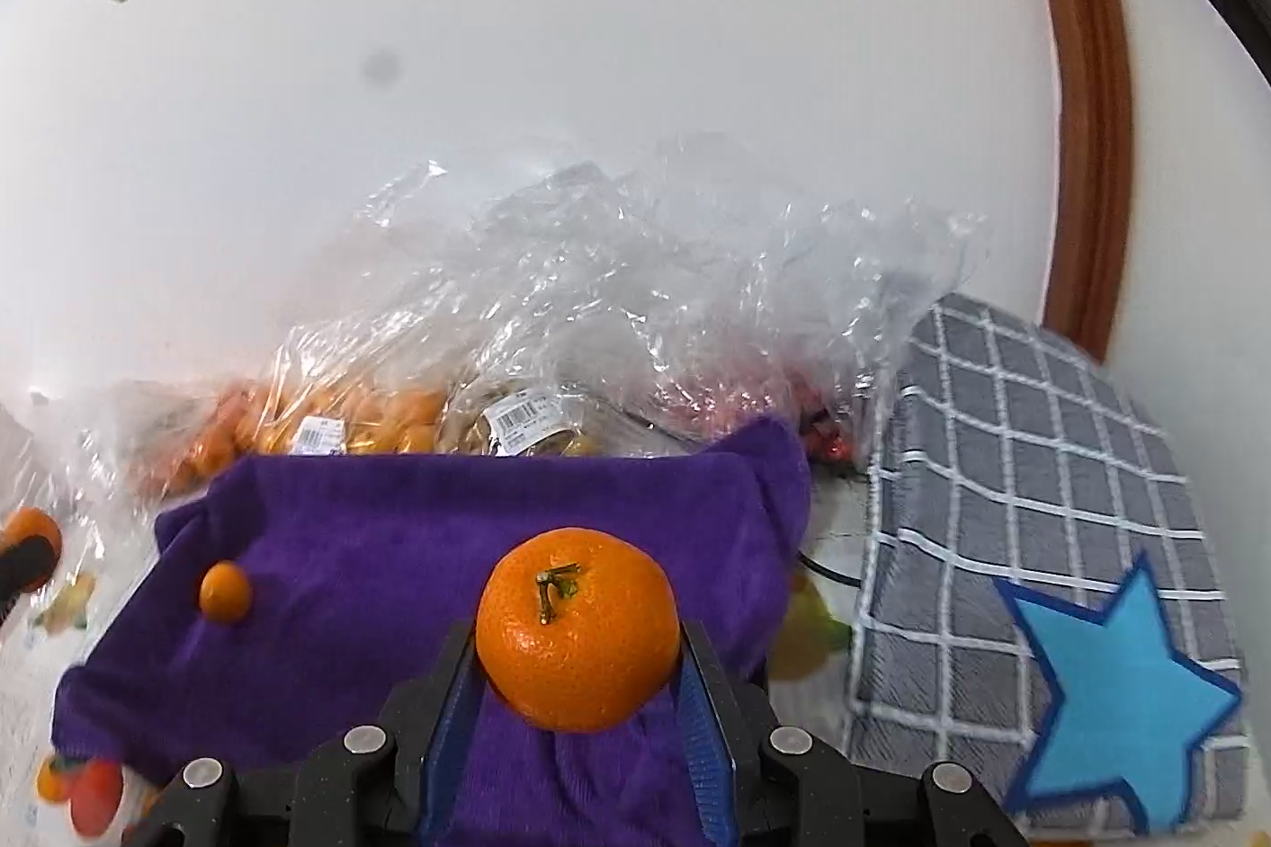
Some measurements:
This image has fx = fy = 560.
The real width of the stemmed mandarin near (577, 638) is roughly 4.0cm.
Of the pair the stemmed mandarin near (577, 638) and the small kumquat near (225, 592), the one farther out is the small kumquat.
